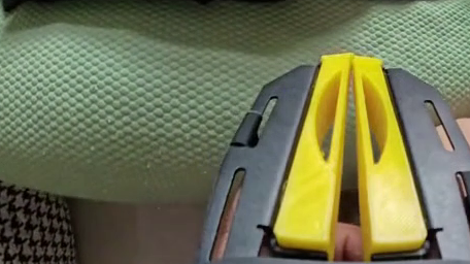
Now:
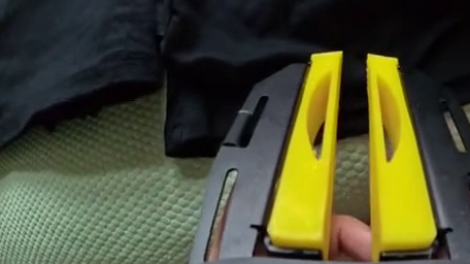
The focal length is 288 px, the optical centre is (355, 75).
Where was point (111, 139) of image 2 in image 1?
[216, 25]
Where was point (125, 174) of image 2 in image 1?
[221, 55]
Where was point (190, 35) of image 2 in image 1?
out of view
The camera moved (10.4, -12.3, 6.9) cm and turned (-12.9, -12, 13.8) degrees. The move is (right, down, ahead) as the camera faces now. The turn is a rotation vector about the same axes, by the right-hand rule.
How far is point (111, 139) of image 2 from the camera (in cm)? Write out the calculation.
In image 1: (216, 25)
Lens distortion: too large to triangulate
Depth by eye ≈ 17.3 cm
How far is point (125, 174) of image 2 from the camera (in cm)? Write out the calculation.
In image 1: (221, 55)
Lens distortion: too large to triangulate
Depth by eye ≈ 17.0 cm
